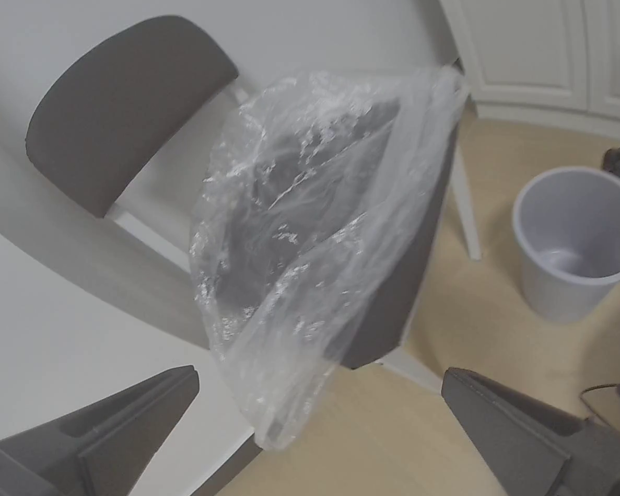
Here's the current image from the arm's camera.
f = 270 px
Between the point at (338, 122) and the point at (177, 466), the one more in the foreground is the point at (338, 122).
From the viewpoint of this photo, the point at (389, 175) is 23.8 centimetres away.
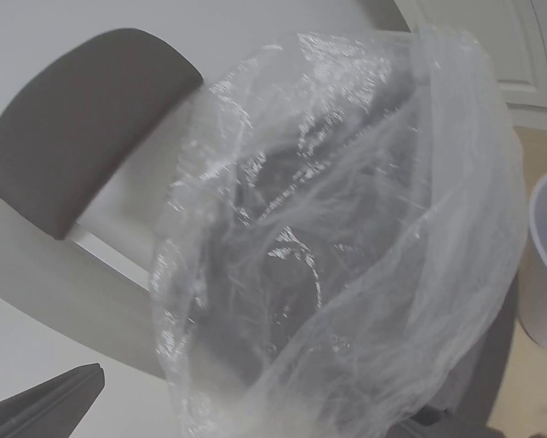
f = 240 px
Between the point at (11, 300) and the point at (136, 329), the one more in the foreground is the point at (11, 300).
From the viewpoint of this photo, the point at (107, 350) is 22.6 centimetres away.
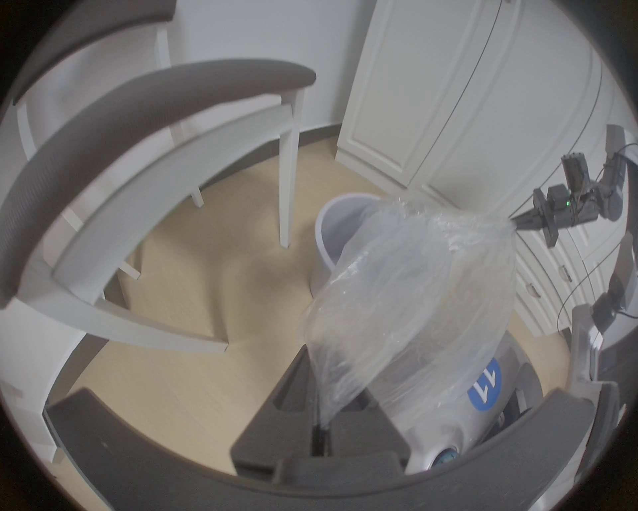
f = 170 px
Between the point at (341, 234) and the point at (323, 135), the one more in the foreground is the point at (341, 234).
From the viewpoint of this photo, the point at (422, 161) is 56.2 centimetres away.
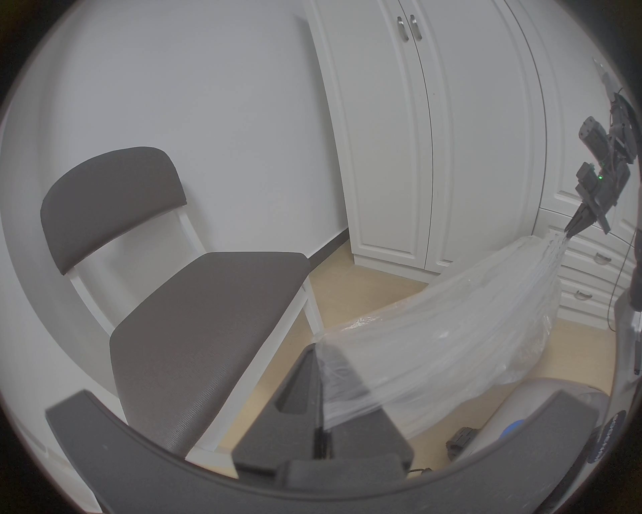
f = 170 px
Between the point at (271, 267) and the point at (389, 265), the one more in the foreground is the point at (271, 267).
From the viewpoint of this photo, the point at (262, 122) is 59.9 centimetres away.
